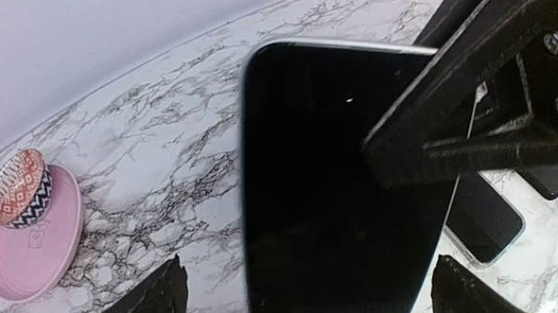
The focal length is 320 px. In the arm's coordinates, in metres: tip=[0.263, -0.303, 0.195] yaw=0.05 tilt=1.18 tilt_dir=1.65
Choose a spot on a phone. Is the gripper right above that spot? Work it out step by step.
Phone: pixel (320, 182)
Spot straight below the gripper: (314, 294)
Gap right in the picture ≈ 0.005 m
Gap up in the picture ≈ 0.027 m
Picture right, in the arm's axes = (cos(yaw), sin(yaw)) = (cos(0.05), sin(0.05)) = (0.999, 0.050)
Picture up, in the arm's axes = (-sin(yaw), cos(yaw)) = (-0.050, 0.999)
Move = gap right * picture right + gap up * picture up = 0.005 * (0.999, 0.050) + 0.027 * (-0.050, 0.999) = (0.004, 0.027) m
Target = tip + move = (0.263, -0.303) + (0.004, 0.027) = (0.267, -0.276) m
Length of the move = sqrt(0.004^2 + 0.027^2) = 0.027 m
Lined up (within 0.02 m)? 0.027 >= 0.02, so no
